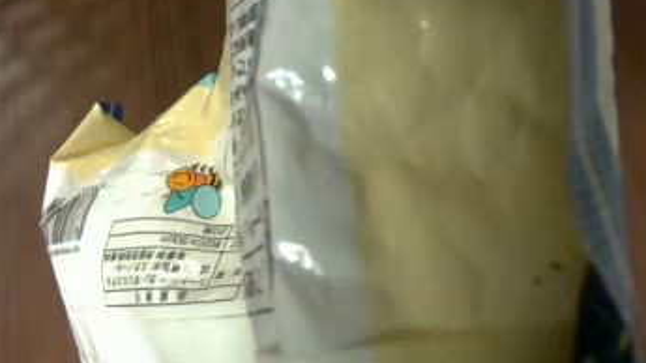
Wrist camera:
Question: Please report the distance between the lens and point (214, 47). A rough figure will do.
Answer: 431 millimeters

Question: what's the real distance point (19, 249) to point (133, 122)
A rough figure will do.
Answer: 102 millimeters

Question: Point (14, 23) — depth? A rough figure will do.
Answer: 437 millimeters

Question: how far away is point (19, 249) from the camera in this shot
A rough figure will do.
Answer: 381 millimeters

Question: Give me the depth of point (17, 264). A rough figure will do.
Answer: 378 millimeters

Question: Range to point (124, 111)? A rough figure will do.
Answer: 413 millimeters

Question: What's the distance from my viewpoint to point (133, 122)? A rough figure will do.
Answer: 411 millimeters

